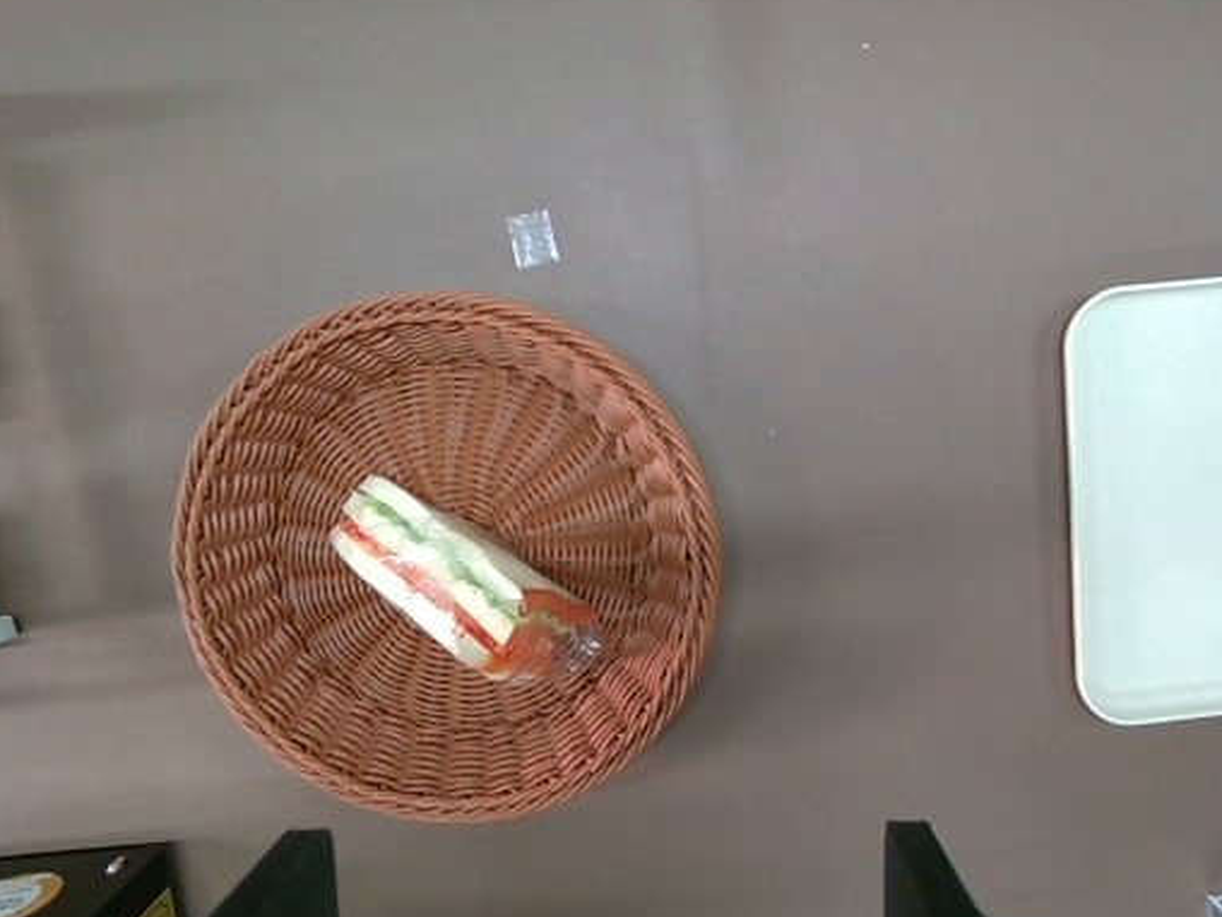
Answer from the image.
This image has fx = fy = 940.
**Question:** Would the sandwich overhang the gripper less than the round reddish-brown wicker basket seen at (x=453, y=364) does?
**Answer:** Yes.

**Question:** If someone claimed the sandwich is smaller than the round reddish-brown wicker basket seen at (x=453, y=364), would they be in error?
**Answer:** No.

